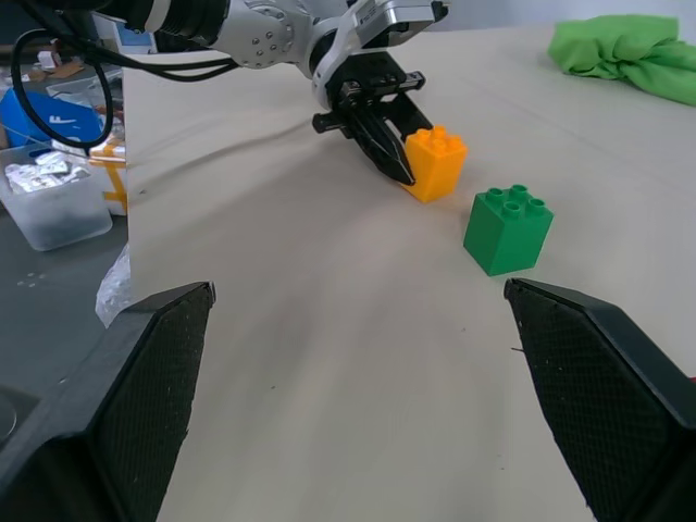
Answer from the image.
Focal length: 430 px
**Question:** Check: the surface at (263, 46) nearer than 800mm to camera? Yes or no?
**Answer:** Yes.

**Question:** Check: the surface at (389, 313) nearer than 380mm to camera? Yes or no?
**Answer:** Yes.

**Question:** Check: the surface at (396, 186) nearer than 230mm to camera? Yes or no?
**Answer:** No.

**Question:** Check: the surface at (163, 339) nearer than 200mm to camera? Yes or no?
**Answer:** Yes.

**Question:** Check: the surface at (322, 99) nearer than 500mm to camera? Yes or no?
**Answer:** Yes.

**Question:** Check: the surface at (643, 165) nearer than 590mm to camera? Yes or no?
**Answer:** Yes.

